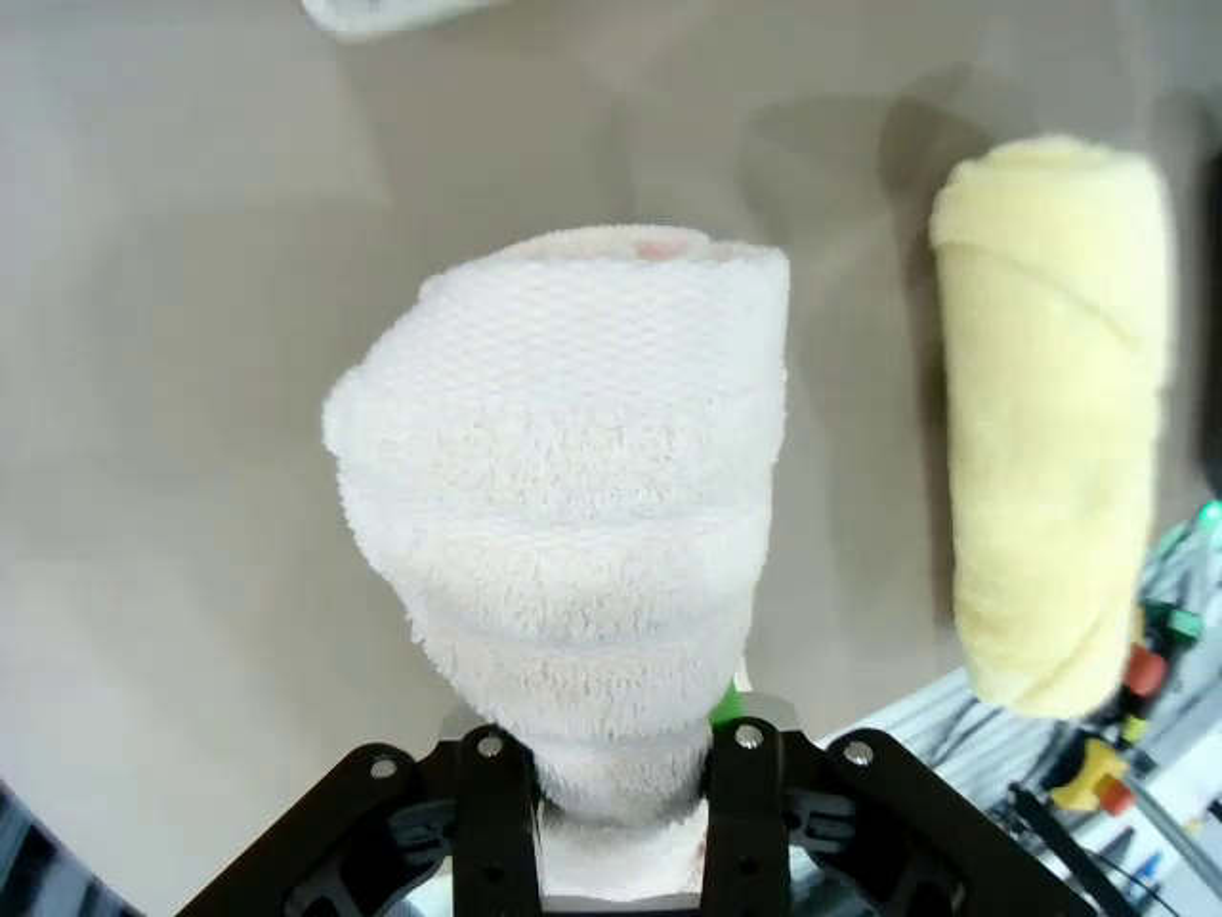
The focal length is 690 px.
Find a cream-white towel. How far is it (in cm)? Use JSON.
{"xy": [554, 440], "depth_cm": 8.2}
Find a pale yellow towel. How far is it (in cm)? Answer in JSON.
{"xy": [1051, 230], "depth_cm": 15.0}
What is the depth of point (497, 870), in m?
0.077
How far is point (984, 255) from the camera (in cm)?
16.8
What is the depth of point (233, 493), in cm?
19.5
